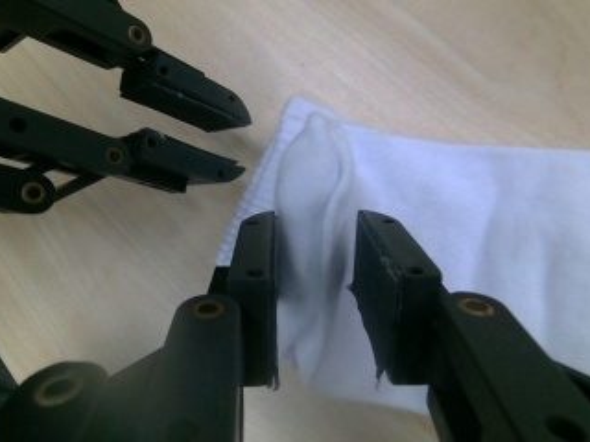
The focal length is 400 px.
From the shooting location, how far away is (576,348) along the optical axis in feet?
0.440

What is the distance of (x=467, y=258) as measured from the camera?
0.143m

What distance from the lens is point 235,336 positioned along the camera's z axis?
0.062 meters

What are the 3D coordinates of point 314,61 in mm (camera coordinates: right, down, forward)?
(8, -63, 159)

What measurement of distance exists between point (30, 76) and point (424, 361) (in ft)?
0.700

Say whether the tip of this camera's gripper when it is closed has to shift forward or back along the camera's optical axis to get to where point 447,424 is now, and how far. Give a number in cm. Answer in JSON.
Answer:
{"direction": "back", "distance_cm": 4.5}

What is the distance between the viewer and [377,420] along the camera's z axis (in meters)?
0.145

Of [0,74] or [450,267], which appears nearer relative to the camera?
[450,267]

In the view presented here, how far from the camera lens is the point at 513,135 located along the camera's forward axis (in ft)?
0.466

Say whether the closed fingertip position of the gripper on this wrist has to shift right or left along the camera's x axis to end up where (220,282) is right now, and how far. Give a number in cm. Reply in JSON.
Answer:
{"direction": "left", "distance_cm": 2.1}

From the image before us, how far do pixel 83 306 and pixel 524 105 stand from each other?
0.194m

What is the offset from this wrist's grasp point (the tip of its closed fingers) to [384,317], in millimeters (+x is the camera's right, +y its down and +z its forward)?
(13, 13, -32)

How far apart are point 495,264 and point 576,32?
0.084m

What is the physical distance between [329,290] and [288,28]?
11.4cm

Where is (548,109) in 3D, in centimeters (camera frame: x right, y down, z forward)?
(8.7, -3.8, 14.0)

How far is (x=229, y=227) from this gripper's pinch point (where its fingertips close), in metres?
0.059

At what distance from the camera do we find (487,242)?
14.2cm

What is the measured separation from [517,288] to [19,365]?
21.3cm

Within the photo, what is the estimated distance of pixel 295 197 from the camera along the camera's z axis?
9.5 centimetres

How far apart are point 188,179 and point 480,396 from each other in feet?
0.337

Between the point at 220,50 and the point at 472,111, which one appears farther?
the point at 220,50

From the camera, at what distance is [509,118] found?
0.143m

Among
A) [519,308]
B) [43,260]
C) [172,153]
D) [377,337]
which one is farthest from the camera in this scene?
[43,260]

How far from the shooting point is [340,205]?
3.78 inches

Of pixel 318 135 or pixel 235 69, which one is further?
pixel 235 69

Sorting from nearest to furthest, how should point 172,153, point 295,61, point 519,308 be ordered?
point 172,153, point 519,308, point 295,61

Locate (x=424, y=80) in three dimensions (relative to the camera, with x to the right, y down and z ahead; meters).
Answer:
(0.048, -0.052, 0.150)
